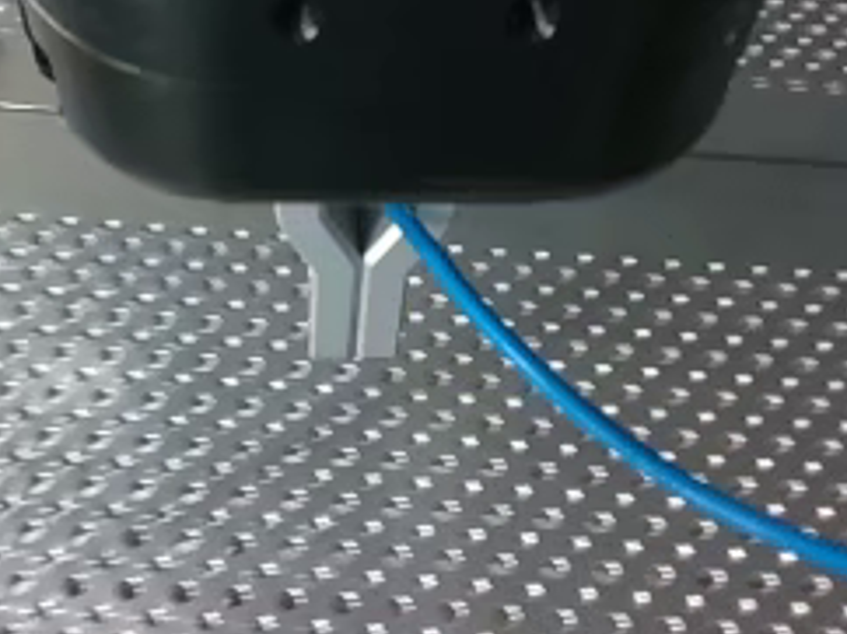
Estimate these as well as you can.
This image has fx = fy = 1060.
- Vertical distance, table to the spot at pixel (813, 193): 0 millimeters
